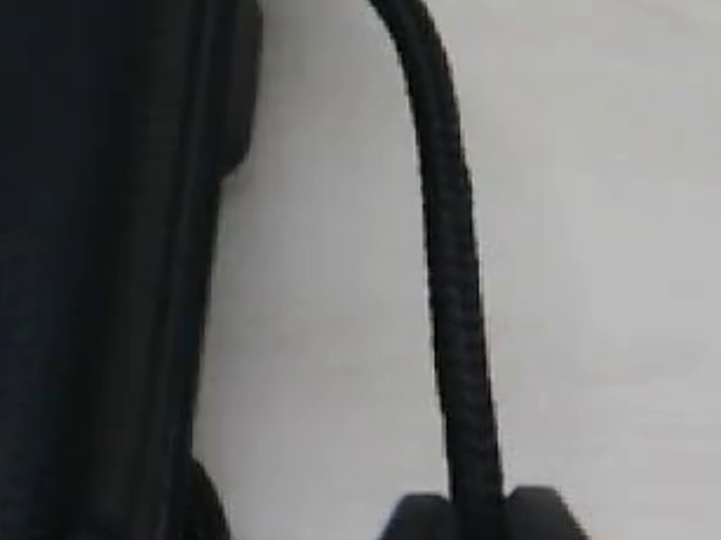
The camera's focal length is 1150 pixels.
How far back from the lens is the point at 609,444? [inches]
6.7 inches.

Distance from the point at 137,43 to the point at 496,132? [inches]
3.2 inches.

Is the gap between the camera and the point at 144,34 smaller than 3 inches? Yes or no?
No.

